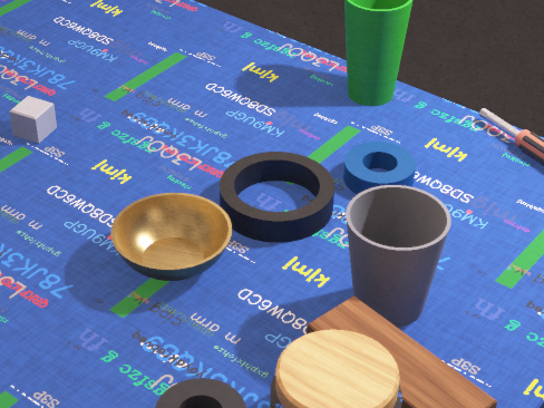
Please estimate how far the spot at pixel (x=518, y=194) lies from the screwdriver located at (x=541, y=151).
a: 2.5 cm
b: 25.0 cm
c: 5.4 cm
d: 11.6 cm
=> c
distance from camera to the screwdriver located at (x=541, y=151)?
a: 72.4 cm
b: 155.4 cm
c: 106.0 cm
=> c
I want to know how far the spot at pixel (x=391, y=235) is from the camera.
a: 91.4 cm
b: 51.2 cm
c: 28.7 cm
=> a
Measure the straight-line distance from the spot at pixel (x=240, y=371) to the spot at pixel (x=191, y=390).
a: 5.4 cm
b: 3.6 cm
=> a
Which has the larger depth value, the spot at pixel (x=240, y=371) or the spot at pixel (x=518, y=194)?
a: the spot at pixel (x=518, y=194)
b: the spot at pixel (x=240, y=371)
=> a
